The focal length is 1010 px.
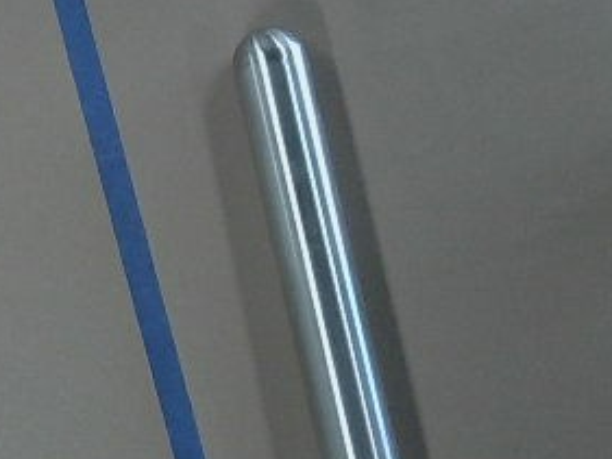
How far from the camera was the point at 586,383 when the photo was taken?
14.30 inches

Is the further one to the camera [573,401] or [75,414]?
[573,401]

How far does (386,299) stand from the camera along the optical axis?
0.348 metres

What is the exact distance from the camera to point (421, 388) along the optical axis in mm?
353

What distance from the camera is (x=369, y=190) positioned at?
1.128 ft

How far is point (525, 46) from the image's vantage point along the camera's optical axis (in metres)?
0.349

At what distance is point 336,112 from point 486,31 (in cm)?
5.8

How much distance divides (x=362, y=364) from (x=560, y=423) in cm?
7.6

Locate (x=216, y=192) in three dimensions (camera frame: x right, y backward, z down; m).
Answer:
(-0.029, -0.335, -0.012)

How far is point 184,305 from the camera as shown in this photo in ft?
1.104

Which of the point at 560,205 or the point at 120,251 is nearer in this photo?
the point at 120,251

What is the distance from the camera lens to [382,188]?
34.5cm

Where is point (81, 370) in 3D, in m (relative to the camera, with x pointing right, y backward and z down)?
(-0.074, -0.332, 0.047)

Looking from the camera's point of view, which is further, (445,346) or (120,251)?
(445,346)

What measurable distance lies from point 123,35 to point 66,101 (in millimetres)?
28

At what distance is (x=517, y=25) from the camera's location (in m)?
0.348

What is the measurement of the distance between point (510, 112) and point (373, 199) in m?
0.055

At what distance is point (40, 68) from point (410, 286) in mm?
143

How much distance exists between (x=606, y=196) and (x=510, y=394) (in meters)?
0.074

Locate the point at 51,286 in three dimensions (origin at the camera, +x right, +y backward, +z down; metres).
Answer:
(-0.083, -0.328, 0.019)

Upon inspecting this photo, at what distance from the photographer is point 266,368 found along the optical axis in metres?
0.343
